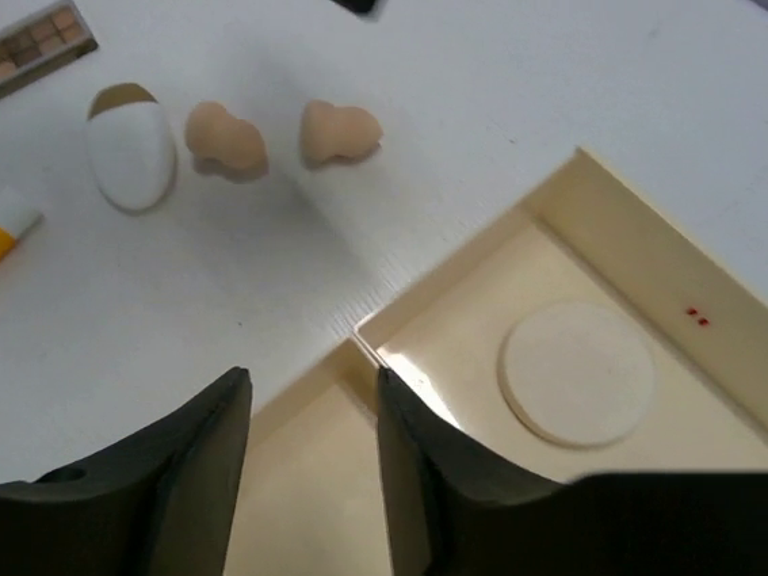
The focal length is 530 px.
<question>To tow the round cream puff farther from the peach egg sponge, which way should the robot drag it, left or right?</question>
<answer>right</answer>
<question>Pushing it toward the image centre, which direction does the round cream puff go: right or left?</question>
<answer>left</answer>
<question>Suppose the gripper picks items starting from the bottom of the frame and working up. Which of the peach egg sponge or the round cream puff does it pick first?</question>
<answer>the round cream puff</answer>
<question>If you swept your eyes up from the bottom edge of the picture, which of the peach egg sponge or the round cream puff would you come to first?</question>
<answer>the round cream puff</answer>
